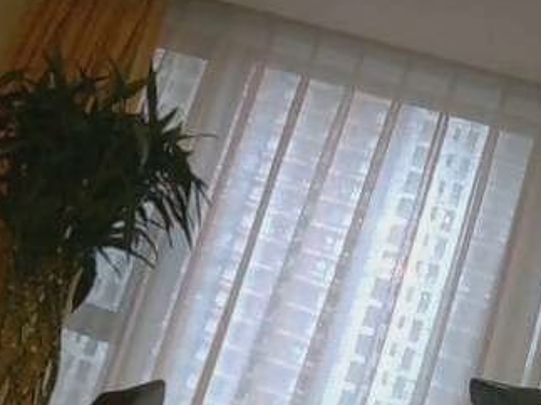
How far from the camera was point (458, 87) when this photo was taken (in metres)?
2.618

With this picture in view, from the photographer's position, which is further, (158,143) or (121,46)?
(121,46)

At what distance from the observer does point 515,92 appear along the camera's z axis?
2.590m

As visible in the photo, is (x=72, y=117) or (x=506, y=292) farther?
(x=506, y=292)

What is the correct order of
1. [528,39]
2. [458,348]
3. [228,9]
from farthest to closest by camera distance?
[228,9]
[458,348]
[528,39]

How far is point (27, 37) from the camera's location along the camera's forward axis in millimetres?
2688

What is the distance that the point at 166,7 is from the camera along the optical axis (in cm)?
271.2

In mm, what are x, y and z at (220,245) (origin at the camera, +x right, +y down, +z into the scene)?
(-196, 169, 2577)

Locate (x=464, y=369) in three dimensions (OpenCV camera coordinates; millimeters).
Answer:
(704, 605, 2343)

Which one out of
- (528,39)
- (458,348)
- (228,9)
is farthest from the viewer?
(228,9)

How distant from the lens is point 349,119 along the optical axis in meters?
2.636

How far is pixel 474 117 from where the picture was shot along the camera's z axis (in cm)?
258.4

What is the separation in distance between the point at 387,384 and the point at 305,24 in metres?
1.473

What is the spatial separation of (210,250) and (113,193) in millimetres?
754

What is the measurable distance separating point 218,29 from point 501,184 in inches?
51.60

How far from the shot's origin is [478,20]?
2082mm

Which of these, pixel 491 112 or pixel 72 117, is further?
pixel 491 112

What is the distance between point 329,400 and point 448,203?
0.872 meters

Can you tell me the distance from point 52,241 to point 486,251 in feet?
5.086

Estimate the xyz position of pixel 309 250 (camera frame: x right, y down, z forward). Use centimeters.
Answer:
(14.8, 18.6, 252.9)

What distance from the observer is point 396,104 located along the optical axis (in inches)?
103.53

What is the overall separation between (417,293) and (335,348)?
37.0 centimetres

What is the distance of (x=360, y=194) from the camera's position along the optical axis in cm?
255.8
